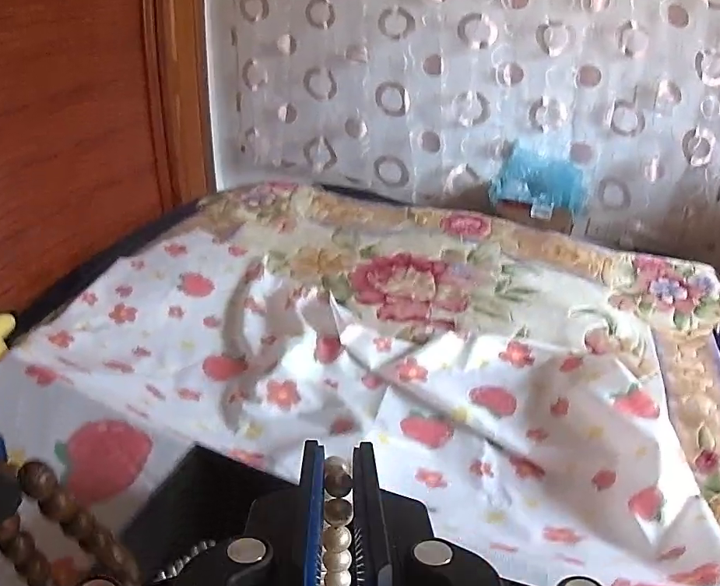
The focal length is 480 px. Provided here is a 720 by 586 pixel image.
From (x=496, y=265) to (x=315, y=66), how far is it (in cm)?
129.5

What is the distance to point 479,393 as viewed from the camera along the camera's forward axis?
742mm

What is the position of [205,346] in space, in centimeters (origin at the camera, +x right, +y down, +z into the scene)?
(-27.2, 9.1, 80.9)

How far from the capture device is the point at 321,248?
1176 mm

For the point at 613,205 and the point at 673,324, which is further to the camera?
the point at 613,205

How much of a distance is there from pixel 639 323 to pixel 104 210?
1285 millimetres

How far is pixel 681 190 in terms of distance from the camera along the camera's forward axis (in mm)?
1564

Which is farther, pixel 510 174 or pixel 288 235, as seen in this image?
pixel 510 174

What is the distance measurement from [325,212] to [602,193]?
3.806 ft

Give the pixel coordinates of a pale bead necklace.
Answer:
(337, 563)

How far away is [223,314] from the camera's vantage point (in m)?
0.898

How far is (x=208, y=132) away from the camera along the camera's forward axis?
7.136 ft

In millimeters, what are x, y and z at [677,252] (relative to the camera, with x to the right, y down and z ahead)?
(1317, -197, 1672)

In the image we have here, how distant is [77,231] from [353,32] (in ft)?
4.477

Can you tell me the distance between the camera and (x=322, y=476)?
10.2 centimetres

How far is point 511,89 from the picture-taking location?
5.579 ft

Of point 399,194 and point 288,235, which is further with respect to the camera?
point 399,194

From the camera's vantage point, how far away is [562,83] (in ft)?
5.303
